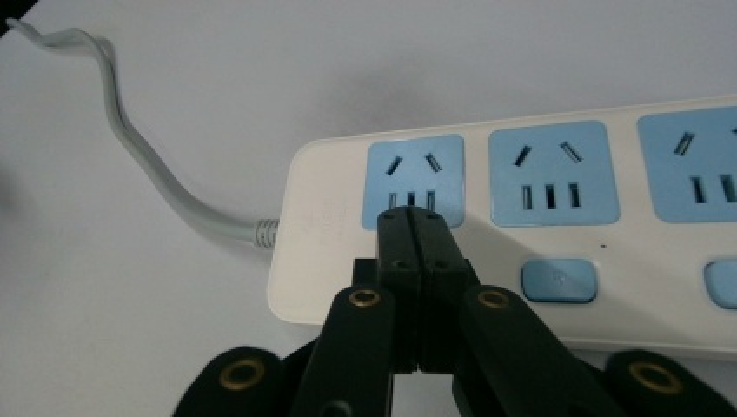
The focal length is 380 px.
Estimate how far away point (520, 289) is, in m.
0.104
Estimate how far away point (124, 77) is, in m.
0.268
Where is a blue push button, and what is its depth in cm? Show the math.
Pixel: (558, 280)
Edges: (559, 259), (559, 301)
Size in pixels = 301 - 259 = 42 px
Physical size: about 1.1 cm
Distance = focal length * physical size / size in pixels = 380 * 1.1 / 42 = 10.0 cm
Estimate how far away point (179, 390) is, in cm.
15.9
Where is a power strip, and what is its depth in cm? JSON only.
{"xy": [584, 198], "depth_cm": 10.7}
